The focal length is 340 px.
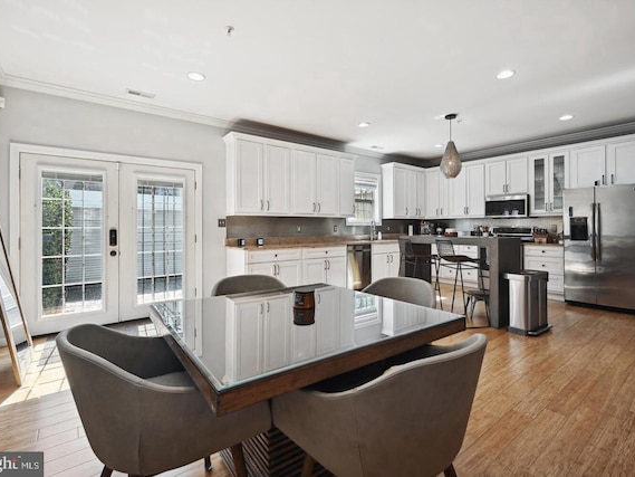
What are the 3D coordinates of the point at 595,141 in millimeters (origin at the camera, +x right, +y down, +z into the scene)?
(4089, -1426, 4929)

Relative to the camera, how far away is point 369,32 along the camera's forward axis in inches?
103

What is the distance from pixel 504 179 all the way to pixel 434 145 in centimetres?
137

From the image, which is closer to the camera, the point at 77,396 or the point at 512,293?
the point at 77,396

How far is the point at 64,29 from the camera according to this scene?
8.54 ft

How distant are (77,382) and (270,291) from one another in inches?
52.0

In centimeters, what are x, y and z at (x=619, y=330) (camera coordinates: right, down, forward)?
(339, 103, 375)

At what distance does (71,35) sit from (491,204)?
20.7 ft

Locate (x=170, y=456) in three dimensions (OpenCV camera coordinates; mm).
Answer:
(-472, 699, 1101)

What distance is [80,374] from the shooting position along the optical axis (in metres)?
1.05

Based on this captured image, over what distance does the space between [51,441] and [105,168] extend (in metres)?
2.95

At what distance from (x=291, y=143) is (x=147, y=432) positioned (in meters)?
4.49

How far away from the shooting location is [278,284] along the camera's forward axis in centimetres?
257

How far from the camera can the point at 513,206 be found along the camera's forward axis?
591 centimetres

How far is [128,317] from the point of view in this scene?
4.13 meters

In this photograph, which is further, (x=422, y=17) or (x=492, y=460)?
(x=422, y=17)

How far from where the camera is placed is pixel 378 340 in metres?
1.30

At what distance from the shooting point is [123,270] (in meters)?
4.05

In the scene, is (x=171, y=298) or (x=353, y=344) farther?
(x=171, y=298)

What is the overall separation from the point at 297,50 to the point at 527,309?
11.3ft

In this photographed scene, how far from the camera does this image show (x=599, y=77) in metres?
3.36

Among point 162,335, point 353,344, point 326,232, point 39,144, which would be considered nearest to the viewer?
point 353,344

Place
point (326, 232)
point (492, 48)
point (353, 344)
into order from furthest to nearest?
1. point (326, 232)
2. point (492, 48)
3. point (353, 344)
